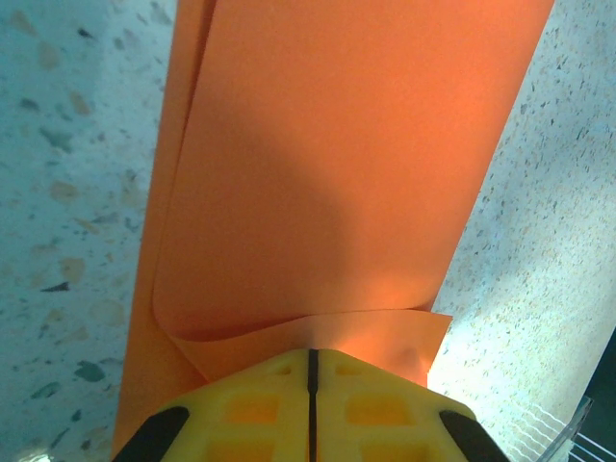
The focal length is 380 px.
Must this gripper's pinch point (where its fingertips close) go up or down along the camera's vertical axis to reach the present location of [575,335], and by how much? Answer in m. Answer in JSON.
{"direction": "down", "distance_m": 0.055}

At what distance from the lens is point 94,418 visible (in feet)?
0.21

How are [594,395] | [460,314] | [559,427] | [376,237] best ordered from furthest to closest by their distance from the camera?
1. [594,395]
2. [559,427]
3. [460,314]
4. [376,237]

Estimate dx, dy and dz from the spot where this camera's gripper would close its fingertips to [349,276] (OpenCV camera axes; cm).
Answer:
(0.9, -2.3, 0.1)

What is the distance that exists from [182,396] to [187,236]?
0.095ft

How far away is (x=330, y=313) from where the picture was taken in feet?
0.31

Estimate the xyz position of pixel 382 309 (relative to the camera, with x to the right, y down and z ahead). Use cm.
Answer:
(2.1, 2.3, 10.7)

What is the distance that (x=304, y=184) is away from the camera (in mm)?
75

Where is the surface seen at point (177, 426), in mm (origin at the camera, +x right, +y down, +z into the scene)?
(-20, 31, 58)

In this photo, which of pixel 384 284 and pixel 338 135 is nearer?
pixel 338 135

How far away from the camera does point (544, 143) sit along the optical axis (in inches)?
5.57

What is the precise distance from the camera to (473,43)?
0.09 m

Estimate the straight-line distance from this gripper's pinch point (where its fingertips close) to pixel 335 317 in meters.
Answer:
0.01

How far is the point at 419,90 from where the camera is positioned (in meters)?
0.09

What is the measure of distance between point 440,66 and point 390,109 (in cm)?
1.9

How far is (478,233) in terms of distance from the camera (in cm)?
13.1

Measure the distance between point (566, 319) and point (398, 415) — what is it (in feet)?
0.89

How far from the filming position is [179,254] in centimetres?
6.3

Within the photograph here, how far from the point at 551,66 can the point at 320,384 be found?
0.13m

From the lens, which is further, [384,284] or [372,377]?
[384,284]

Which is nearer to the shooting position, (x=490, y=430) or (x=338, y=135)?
(x=338, y=135)

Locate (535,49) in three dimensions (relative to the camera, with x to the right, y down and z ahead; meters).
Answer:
(0.070, -0.056, 0.114)

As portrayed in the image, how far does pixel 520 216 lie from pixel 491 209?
0.03 metres

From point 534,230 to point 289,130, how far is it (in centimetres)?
14.4

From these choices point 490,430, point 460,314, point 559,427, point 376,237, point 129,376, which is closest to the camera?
point 129,376

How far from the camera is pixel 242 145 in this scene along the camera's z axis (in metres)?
0.06

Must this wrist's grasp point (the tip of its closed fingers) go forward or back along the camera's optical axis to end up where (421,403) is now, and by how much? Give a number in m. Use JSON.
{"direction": "back", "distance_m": 0.029}
